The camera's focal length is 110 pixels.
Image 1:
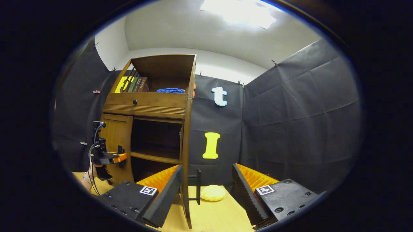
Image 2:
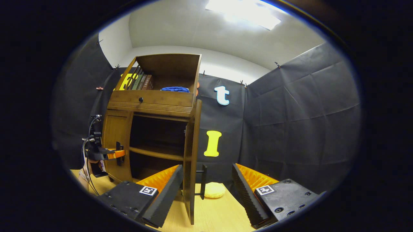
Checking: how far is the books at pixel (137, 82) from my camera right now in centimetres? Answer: 72.8 cm
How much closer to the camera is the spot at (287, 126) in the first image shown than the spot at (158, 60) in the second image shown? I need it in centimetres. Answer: 9.6 cm
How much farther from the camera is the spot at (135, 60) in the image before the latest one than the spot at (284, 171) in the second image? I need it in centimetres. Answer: 9.2 cm
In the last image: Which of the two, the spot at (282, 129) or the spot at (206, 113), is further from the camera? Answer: The spot at (206, 113)
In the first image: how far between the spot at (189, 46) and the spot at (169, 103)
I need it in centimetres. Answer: 202.7 cm
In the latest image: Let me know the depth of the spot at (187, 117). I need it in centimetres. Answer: 49.8 cm
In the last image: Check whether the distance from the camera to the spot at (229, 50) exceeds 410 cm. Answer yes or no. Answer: No
